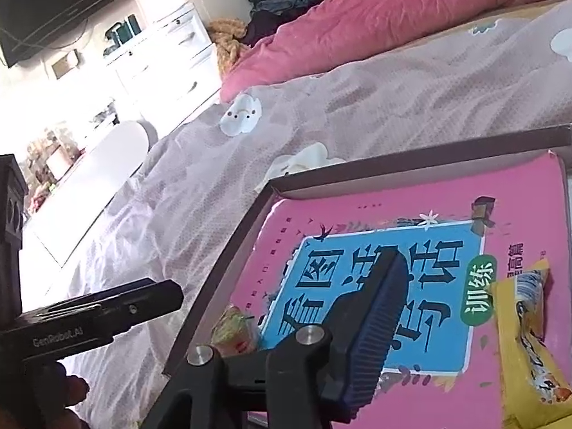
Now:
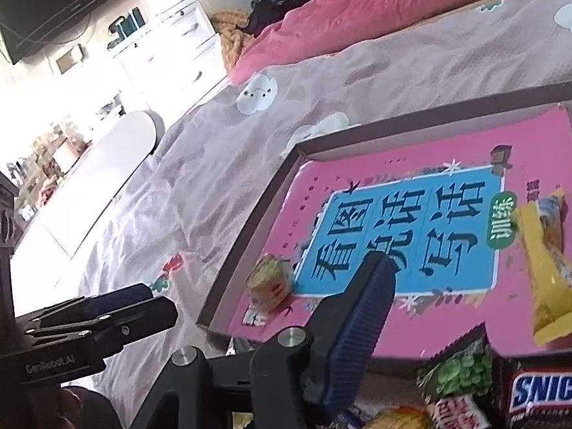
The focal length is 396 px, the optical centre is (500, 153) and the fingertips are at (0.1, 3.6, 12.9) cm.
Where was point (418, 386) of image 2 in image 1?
out of view
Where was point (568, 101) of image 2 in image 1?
[560, 148]
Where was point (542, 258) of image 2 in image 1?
[514, 357]
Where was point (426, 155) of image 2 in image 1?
[403, 203]
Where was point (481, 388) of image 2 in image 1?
out of view
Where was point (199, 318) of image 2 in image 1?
[165, 366]
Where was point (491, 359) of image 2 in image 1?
out of view
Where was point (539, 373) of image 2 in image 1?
out of view
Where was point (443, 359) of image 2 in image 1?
out of view
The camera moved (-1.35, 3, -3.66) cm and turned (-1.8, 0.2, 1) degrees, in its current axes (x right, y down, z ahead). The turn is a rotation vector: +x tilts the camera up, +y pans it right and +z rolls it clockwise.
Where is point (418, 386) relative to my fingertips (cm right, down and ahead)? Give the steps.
In image 1: out of view, so can't triangulate
Estimated depth: about 18.9 cm
Right of the camera: about -4.6 cm
Down from the camera: about 12.9 cm
Offset = (right, down, depth) - fingertips = (-4.6, 12.9, 18.9) - (0.1, 3.6, 12.9) = (-4.7, 9.3, 6.0) cm
Between the fingers? no
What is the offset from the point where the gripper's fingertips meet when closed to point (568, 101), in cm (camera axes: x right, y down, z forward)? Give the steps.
In image 1: (560, 148)
Lens distortion: small
Corrected for the turn = (560, 148) rotated by (1.8, -0.2, -1) degrees = (558, 135)
Parallax in y = 135 - 101 = 34 px
Pixels from centre = 135 - 153 = -18 px
Depth = (focal length * move down - pixels from centre * move ahead) / parallax = (396 * 3 - (-18) * (-3.66)) / 34 = (1188 - 65.88) / 34 = 1122.12 / 34 = 33.0 cm
Right of the camera = (x - centre x) * depth / focal length = (568 - 500) * 33.0 / 396 = 5.7 cm
Down from the camera = (y - centre y) * depth / focal length = (101 - 153) * 33.0 / 396 = -4.3 cm
Offset = (right, down, depth) - fingertips = (5.7, -4.3, 33.0) - (0.1, 3.6, 12.9) = (5.6, -7.9, 20.1) cm
Between the fingers? no
